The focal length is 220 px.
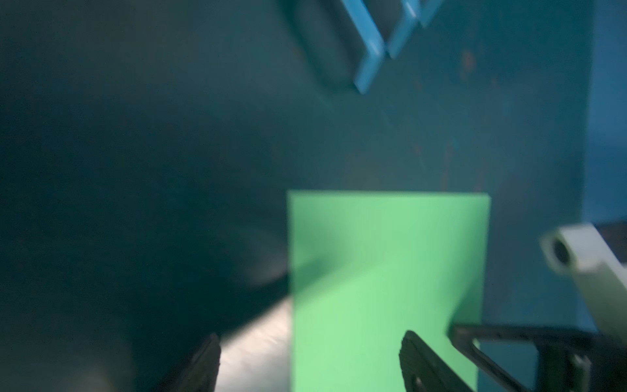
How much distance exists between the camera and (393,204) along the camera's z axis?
143 millimetres

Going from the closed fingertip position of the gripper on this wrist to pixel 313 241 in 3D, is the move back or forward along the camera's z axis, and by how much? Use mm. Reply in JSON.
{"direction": "forward", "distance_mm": 24}

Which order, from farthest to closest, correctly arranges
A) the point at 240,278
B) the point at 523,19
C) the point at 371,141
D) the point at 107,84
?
the point at 523,19, the point at 371,141, the point at 240,278, the point at 107,84

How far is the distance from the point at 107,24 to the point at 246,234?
86 mm

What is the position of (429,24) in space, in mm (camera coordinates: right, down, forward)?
(79, -113, 145)

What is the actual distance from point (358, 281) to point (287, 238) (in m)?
0.055

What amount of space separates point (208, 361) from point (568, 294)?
48.0 centimetres

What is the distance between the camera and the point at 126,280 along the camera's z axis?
0.272 ft

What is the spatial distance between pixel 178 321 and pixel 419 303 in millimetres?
156

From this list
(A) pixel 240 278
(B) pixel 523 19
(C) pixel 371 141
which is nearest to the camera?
(A) pixel 240 278

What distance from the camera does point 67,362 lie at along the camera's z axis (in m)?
0.077

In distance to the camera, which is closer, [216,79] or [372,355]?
[216,79]

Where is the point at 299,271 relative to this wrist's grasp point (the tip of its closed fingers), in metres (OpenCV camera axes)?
(-0.005, -0.019, 0.022)

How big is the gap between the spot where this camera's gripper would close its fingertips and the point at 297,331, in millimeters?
27

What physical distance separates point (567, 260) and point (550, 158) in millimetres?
136

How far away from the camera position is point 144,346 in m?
0.087

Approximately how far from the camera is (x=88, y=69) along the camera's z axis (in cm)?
7.4

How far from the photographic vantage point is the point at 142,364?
87mm

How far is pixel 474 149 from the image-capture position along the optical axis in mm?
179

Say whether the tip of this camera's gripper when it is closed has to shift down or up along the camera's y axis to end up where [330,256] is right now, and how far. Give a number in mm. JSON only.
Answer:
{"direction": "up", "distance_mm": 24}

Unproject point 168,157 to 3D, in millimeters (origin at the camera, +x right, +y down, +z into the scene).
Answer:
(-56, -18, 86)

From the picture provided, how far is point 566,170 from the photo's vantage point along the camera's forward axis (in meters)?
0.272

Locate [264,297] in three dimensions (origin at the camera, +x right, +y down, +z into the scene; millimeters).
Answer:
(-23, 42, 108)

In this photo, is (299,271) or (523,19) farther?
(523,19)

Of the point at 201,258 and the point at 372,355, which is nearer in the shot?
the point at 201,258

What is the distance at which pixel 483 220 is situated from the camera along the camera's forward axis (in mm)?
195

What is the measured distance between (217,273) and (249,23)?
10.3 cm
